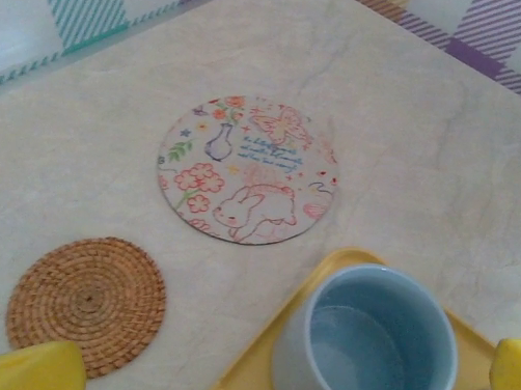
**Question:** If I poke the blue cup near (366, 351) on its left side, will it slide toward the centre of the photo?
**Answer:** no

**Question:** To centre the wicker coaster near (94, 291) in the photo, should the wicker coaster near (94, 291) be slid left or right, as seen from the camera?
**Answer:** right

**Question:** Would shifting the gripper to the right, as the camera sees it, shrink its sideways misalignment with the blue cup near (366, 351)?
**Answer:** yes

